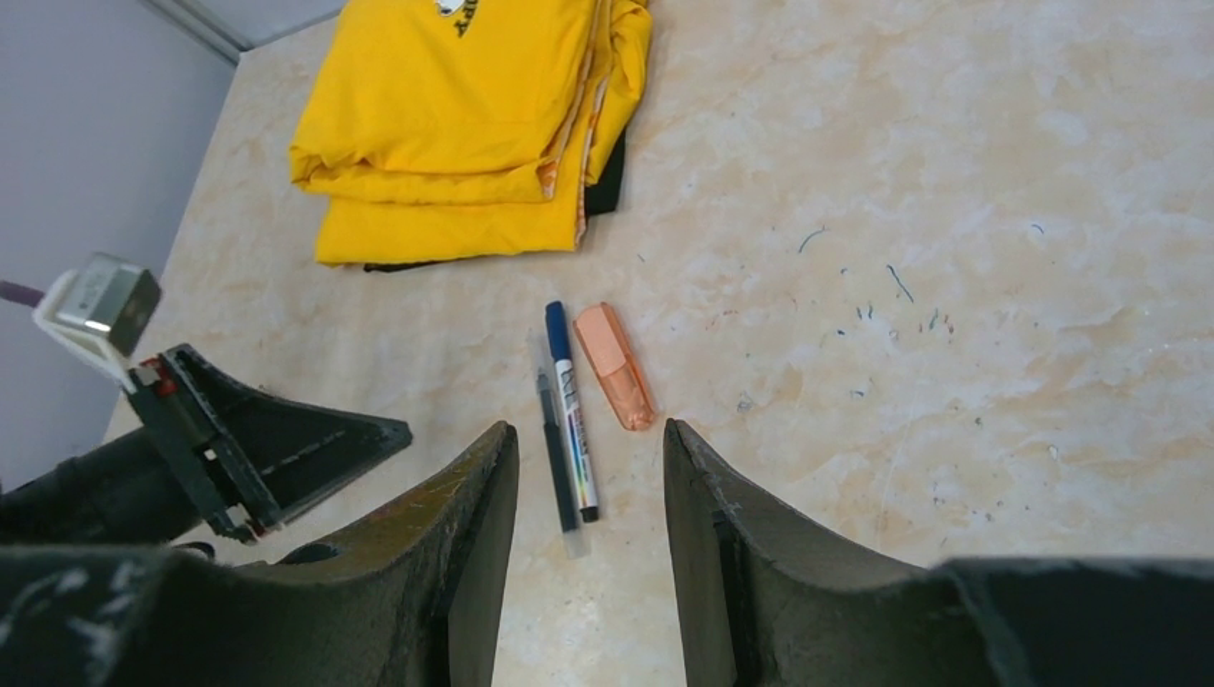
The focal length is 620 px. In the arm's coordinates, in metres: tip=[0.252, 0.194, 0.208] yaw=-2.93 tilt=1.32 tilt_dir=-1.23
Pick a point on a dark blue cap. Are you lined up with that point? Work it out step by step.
Dark blue cap: pixel (554, 314)
Where the gripper would land if lowered vertically: (775, 532)
Offset right in the picture ≈ -0.121 m
Offset up in the picture ≈ 0.142 m
Picture right, in the arm's axes = (cos(yaw), sin(yaw)) = (cos(-2.93), sin(-2.93)) = (-0.978, -0.210)
Picture up, in the arm's axes = (-sin(yaw), cos(yaw)) = (0.210, -0.978)
Move = offset right * picture right + offset up * picture up = -0.121 * (-0.978, -0.210) + 0.142 * (0.210, -0.978) = (0.148, -0.113) m
Goal = tip + move = (0.252, 0.194) + (0.148, -0.113) = (0.400, 0.081) m
Length of the move = sqrt(0.148^2 + (-0.113)^2) = 0.186 m
Lined up (within 0.02 m)? 0.186 >= 0.02, so no
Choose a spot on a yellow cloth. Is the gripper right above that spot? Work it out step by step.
Yellow cloth: pixel (478, 206)
Where the gripper would land if lowered vertically: (775, 532)
Offset right in the picture ≈ -0.171 m
Offset up in the picture ≈ 0.225 m
Picture right, in the arm's axes = (cos(yaw), sin(yaw)) = (cos(-2.93), sin(-2.93)) = (-0.978, -0.210)
Picture up, in the arm's axes = (-sin(yaw), cos(yaw)) = (0.210, -0.978)
Move = offset right * picture right + offset up * picture up = -0.171 * (-0.978, -0.210) + 0.225 * (0.210, -0.978) = (0.214, -0.184) m
Goal = tip + move = (0.252, 0.194) + (0.214, -0.184) = (0.466, 0.010) m
Length of the move = sqrt(0.214^2 + (-0.184)^2) = 0.282 m
Lined up (within 0.02 m)? 0.282 >= 0.02, so no
